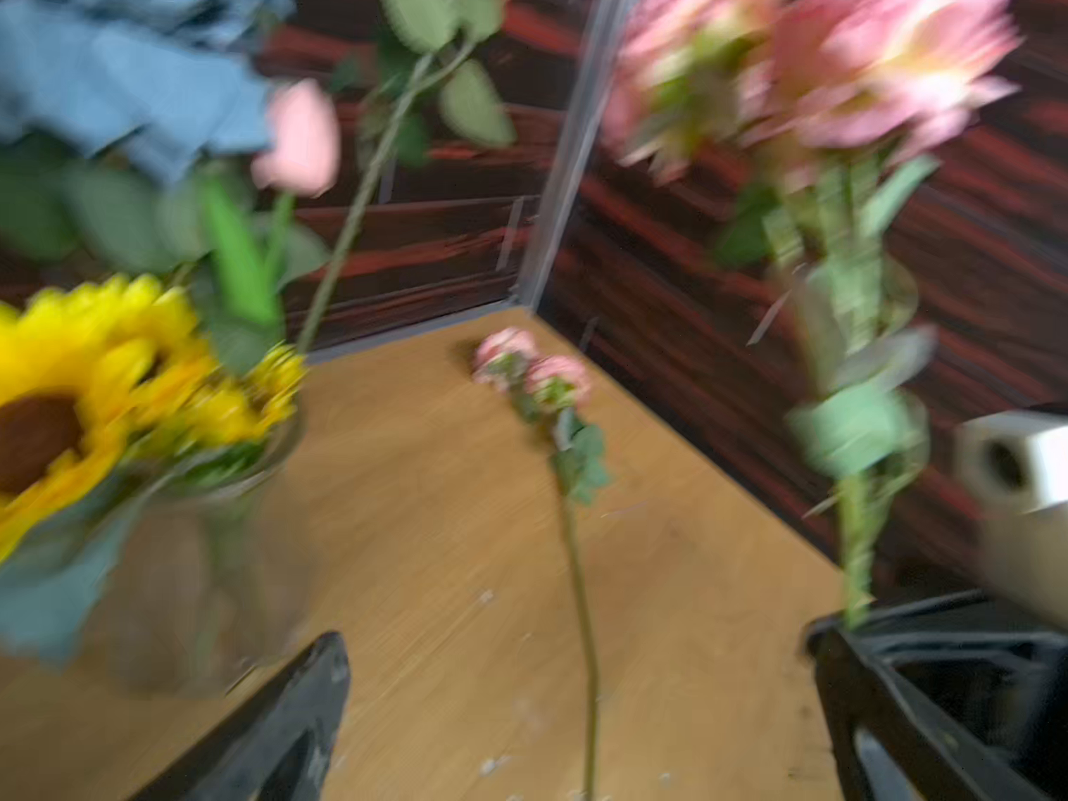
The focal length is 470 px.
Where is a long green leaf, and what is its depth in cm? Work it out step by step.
Position in the image: (474, 116)
Edge pixels: (446, 123), (498, 98)
Size in the image = sqrt((498 - 446)^2 + (123 - 98)^2) = 58 px
Actual size: about 3.3 cm
Depth = focal length * actual size / size in the image = 470 * 3.3 / 58 = 26.7 cm
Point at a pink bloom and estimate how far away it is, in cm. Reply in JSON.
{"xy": [300, 162], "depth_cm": 21.4}
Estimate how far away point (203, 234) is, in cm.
20.5
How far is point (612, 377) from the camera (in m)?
0.752
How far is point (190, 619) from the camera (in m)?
0.227
